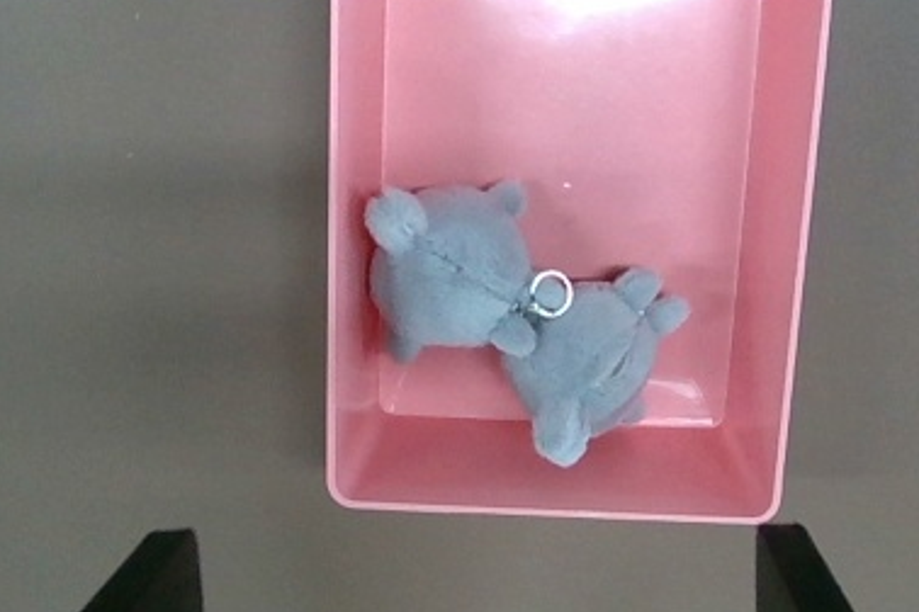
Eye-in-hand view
Work out how much the end effector should move sideways and vertically to point at the glossy pink bin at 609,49. [centimetres] Number only. Count right and down as positive.

(5.5, -10.2)

Are my fingertips within 20 centimeters of the grey plush toy at 579,380? Answer yes or no.

no

what's the forward distance to the glossy pink bin from the fingertips along the gripper's axis
[centimetres] Number only.

40.2

